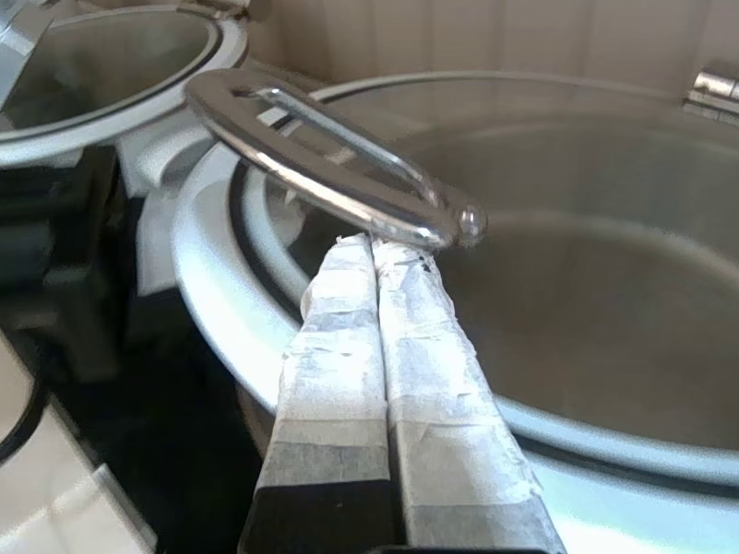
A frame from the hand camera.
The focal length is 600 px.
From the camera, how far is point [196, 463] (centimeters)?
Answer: Around 35.1 cm.
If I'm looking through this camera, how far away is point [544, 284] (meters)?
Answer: Around 0.375 m.
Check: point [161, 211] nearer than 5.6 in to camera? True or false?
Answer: False.
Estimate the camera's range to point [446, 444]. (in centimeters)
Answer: Around 8.0 cm.
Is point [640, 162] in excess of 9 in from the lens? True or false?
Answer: True.
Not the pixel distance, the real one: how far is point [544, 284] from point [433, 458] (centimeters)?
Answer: Around 31.3 cm.
